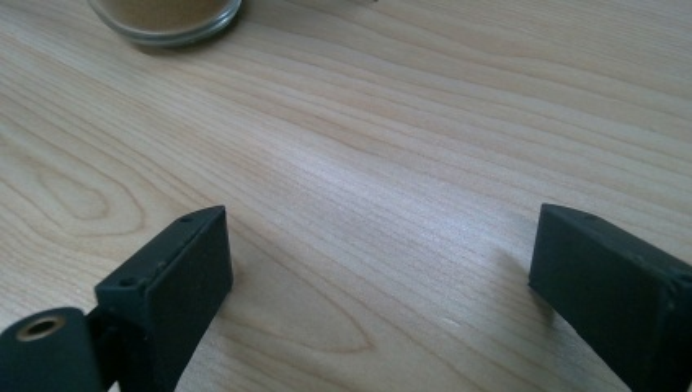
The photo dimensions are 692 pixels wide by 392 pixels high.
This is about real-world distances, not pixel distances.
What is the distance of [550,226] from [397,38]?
0.10 m

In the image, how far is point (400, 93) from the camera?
133mm

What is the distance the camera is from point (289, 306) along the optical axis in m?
0.10

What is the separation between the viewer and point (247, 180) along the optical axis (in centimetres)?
11.5

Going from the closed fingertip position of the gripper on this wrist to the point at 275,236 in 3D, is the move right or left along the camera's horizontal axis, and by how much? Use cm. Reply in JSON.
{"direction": "left", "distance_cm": 3.0}

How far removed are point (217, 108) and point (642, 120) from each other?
153 mm

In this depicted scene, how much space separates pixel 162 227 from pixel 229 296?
31mm

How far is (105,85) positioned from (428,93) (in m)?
0.12

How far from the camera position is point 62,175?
0.384ft

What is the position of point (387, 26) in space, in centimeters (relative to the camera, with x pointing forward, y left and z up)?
(15.1, -1.8, 7.2)

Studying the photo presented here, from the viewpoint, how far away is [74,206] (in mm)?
111

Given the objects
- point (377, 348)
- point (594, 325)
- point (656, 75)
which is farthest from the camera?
point (656, 75)

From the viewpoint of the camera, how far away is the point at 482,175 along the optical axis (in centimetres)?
11.5

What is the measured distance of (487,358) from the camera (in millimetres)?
89

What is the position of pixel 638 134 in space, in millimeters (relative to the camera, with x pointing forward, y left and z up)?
(123, -102, 21)

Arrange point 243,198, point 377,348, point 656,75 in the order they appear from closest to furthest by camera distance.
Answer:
point 377,348, point 243,198, point 656,75

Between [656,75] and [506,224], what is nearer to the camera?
[506,224]

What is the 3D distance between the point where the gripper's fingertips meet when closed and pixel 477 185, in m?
0.04

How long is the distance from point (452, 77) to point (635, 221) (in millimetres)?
77

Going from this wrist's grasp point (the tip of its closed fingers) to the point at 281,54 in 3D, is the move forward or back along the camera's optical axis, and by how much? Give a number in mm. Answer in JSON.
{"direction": "forward", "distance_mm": 31}

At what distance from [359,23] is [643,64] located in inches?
4.50

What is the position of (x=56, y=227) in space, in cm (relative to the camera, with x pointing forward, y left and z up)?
(10.8, 8.9, -1.0)

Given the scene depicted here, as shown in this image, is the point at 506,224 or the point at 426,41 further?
the point at 426,41

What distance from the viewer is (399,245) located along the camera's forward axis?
10.4cm

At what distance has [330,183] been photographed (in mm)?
114

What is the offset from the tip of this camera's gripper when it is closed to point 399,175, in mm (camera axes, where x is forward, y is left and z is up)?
(3, -9, 13)

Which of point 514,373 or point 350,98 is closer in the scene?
point 514,373
